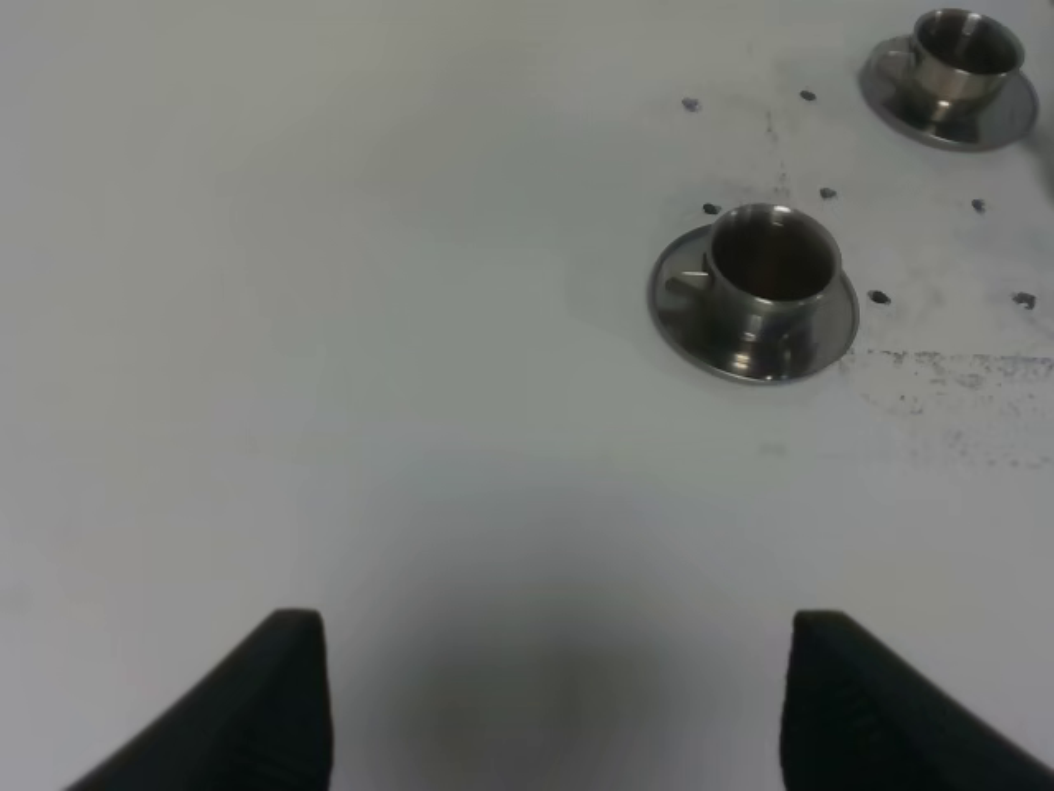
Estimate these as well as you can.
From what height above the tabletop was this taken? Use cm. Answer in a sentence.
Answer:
It's 35 centimeters up.
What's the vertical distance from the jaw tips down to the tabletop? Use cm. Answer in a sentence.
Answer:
The drop is 24 centimeters.
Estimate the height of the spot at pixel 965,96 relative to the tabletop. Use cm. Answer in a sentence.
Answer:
It's 2 centimeters up.
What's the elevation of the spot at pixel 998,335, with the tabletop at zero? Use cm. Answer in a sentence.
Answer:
It's 0 centimeters up.
